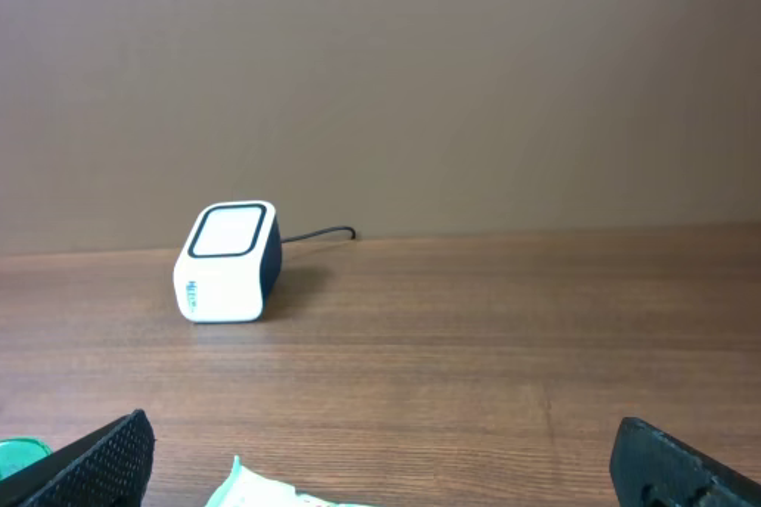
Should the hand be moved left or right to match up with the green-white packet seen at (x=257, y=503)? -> left
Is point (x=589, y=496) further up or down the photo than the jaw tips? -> down
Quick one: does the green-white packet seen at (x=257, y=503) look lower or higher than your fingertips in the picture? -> lower
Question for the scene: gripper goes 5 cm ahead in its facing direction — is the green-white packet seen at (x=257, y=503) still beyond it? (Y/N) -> Y
